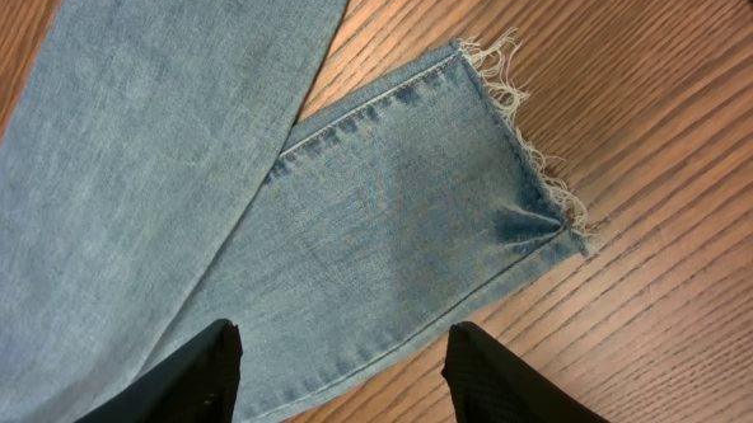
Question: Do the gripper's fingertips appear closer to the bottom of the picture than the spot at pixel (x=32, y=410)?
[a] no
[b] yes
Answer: a

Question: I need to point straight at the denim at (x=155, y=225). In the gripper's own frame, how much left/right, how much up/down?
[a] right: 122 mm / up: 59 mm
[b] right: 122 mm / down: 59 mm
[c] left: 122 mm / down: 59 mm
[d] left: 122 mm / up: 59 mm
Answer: c

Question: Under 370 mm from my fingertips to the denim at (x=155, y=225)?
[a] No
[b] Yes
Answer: b

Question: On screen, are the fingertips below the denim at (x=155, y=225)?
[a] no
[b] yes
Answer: b

